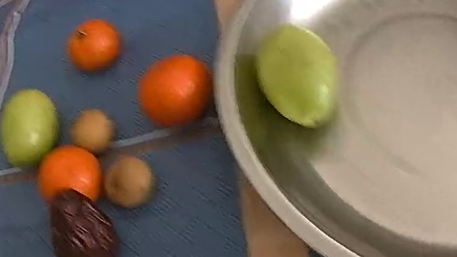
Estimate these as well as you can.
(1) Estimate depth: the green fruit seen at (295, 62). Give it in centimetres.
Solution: 17 cm
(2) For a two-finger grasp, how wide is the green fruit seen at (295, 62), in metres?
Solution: 0.04 m
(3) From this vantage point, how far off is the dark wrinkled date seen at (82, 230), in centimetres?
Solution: 16 cm
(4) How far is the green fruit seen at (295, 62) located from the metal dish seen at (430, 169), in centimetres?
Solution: 8 cm
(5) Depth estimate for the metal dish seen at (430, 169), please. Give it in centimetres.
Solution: 17 cm
